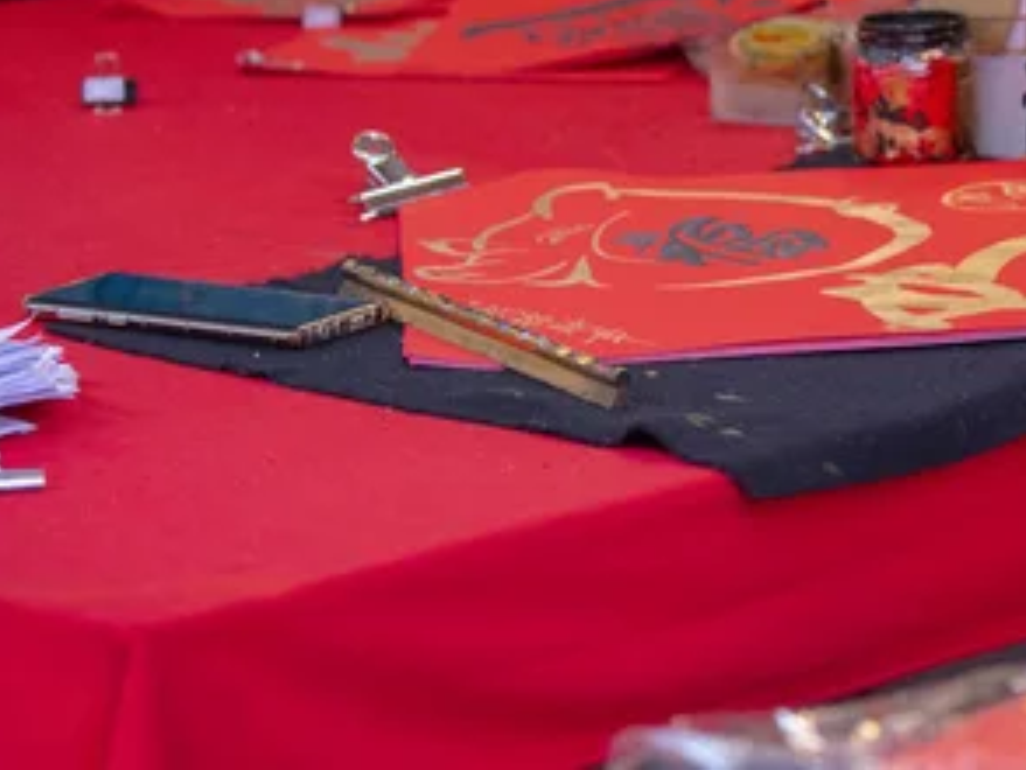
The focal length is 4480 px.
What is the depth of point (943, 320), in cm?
187.5
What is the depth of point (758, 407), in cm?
177.6
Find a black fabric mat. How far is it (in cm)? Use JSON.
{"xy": [782, 393], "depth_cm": 179.5}
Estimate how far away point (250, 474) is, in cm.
170.1
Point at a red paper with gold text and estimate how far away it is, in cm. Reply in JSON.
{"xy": [814, 257], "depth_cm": 197.8}
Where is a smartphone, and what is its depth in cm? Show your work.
Position in the image: (204, 309)
Endpoints: (29, 299), (383, 320)
Apparent span = √((383 - 29)² + (320 - 299)²) = 355 px
Actual span ≈ 14.8 cm
Distance from the camera = focal length · actual span / apparent span = 4480 · 14.8 / 355 = 186.8 cm
